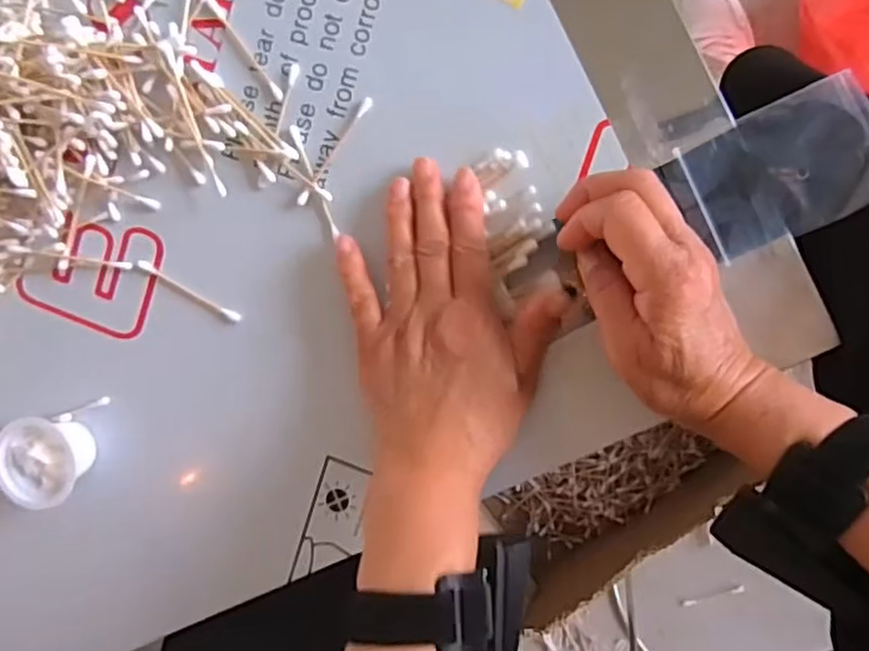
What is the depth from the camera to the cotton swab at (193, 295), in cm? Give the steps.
Edge pixels: (136, 264), (240, 322)
Actual span parallel to the image plane ~ 7.1 cm
Span in the image = sqrt((240 - 136)**2 + (322 - 264)**2) = 119 px
Focal length ~ 680 px
Depth = focal length * actual span / span in the image = 680 * 7.1 / 119 = 40.6 cm
